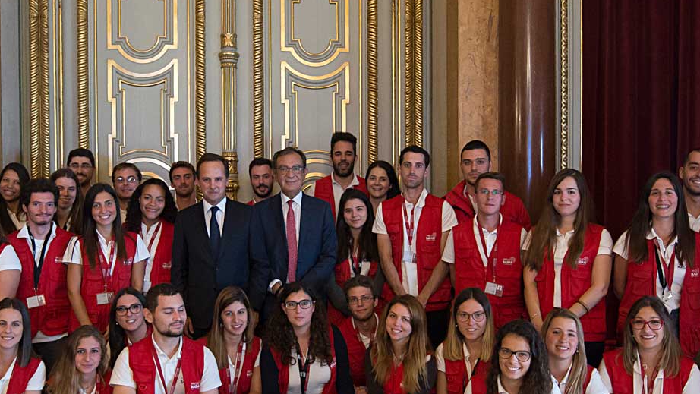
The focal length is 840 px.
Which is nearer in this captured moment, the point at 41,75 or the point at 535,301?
the point at 535,301

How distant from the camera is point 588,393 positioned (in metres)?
3.28

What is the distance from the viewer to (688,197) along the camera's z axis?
4.10 m

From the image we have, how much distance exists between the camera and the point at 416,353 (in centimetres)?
361

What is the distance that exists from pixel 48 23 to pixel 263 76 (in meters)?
1.47

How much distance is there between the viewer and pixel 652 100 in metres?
5.19

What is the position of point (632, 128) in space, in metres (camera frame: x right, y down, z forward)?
(1.71, -0.40, 5.22)

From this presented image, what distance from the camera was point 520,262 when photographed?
13.3ft

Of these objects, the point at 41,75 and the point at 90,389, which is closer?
the point at 90,389

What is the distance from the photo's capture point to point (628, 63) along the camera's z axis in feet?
17.1

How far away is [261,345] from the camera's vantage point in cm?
376

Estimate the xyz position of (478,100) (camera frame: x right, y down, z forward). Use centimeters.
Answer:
(80, -60, 537)

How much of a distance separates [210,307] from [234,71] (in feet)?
7.31

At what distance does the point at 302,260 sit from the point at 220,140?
1.89 metres

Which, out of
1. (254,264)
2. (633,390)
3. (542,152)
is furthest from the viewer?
(542,152)

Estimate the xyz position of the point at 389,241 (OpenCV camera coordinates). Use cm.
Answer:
(20, 23, 432)

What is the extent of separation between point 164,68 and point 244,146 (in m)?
0.76

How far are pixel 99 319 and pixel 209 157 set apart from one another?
0.98m

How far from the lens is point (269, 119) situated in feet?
19.2

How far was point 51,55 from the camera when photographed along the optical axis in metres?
5.62

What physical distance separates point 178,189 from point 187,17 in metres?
1.58

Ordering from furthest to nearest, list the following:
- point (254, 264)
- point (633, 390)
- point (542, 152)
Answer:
point (542, 152) → point (254, 264) → point (633, 390)
